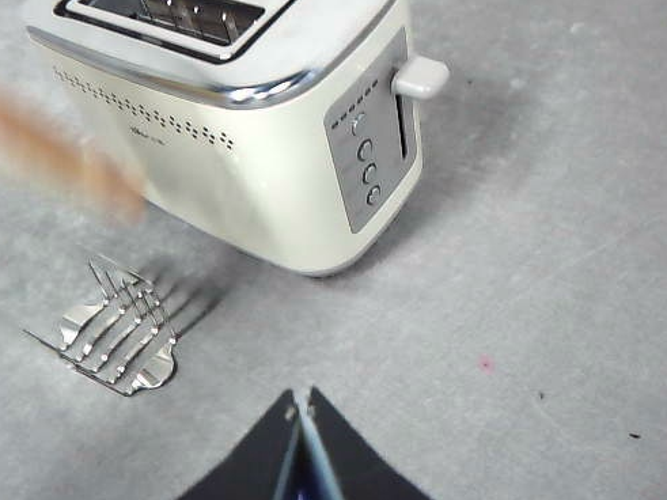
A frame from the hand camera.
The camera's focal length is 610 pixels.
the button at (364,152) distance from fingertips: 27 cm
finger alignment to the toaster: left 2 cm and up 5 cm
the toaster forward offset from fingertips along the gripper's axis: 22 cm
